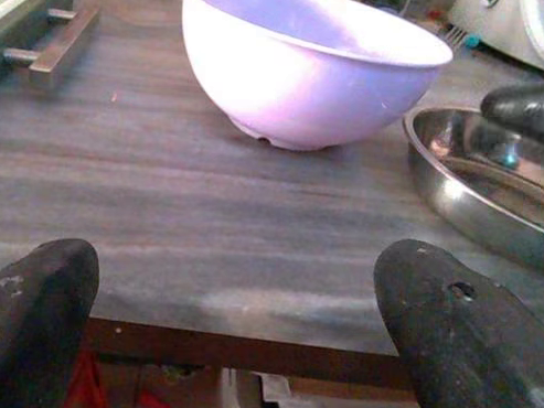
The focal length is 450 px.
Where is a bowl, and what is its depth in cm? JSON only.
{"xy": [316, 64], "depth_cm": 18.1}
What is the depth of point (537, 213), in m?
0.23
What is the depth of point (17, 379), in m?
0.06
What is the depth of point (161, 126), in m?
0.23
